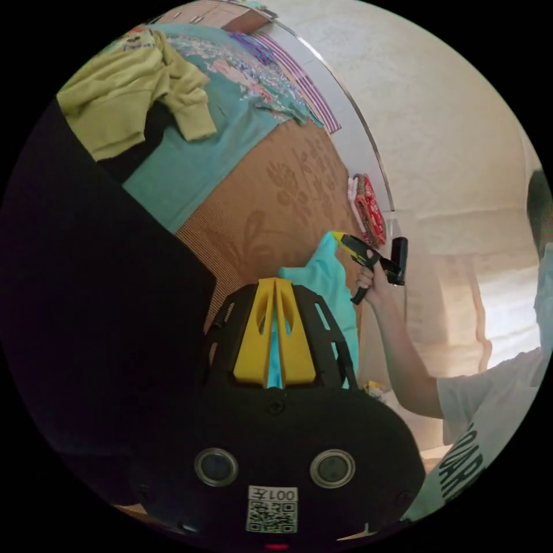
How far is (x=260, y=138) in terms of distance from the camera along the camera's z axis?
28.9 cm

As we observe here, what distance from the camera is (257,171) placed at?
11.08 inches

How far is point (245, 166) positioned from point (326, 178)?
0.569 meters

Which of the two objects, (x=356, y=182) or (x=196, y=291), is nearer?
(x=196, y=291)

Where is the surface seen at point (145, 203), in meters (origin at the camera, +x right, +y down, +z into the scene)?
(-0.145, -0.085, 0.127)

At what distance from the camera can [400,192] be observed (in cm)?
108.0

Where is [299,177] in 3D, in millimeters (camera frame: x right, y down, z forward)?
(61, -319, 432)

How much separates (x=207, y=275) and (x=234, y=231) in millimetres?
129

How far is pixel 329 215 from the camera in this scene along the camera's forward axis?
1.944 feet

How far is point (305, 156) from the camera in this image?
49.6cm

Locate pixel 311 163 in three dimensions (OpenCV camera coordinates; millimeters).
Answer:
(130, -474, 536)

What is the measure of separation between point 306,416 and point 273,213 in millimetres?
329

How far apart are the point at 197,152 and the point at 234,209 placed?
108 millimetres

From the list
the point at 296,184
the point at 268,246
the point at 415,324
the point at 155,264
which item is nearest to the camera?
the point at 155,264

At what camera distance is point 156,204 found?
0.137m

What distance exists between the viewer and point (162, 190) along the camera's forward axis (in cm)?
14.2

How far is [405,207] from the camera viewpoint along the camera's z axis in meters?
1.172

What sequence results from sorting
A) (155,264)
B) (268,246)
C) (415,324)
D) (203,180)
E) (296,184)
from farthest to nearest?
(415,324) → (296,184) → (268,246) → (203,180) → (155,264)

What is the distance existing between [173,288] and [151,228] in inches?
1.73

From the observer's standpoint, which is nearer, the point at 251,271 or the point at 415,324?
the point at 251,271

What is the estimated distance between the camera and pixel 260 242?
0.907 ft

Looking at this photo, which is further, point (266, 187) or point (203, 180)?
point (266, 187)

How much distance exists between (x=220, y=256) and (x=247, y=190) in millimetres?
141
